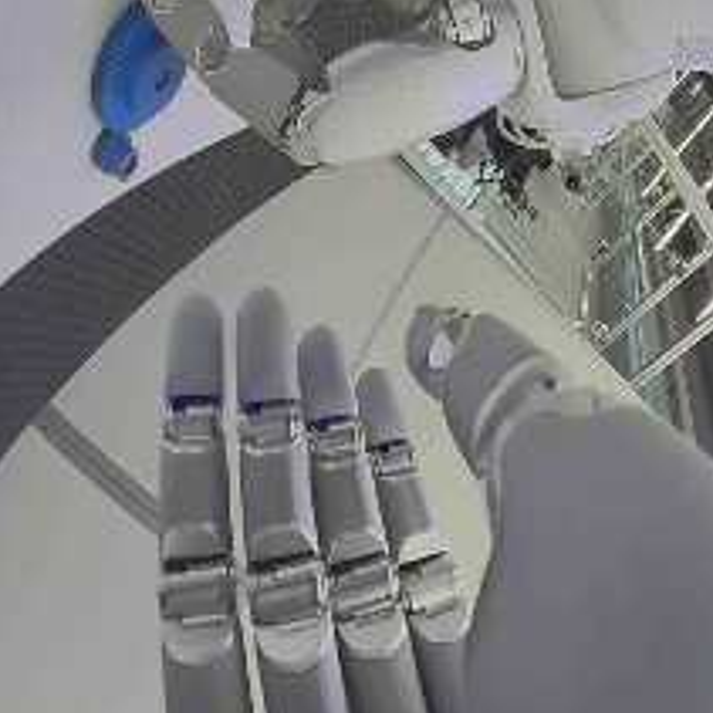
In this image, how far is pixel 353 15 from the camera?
16.16 inches

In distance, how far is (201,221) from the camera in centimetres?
44.1

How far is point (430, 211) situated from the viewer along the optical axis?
3.761 feet

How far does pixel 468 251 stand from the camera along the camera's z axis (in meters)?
1.142

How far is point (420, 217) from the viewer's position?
113.3 cm

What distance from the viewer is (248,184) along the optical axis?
19.23 inches

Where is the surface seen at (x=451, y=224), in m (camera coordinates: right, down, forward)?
(0.228, -0.272, 1.148)

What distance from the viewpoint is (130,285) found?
0.378 metres

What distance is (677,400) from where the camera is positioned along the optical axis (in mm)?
1631

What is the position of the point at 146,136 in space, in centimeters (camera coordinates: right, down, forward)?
(-13.6, -11.2, 27.9)

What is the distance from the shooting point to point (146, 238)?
0.361 metres
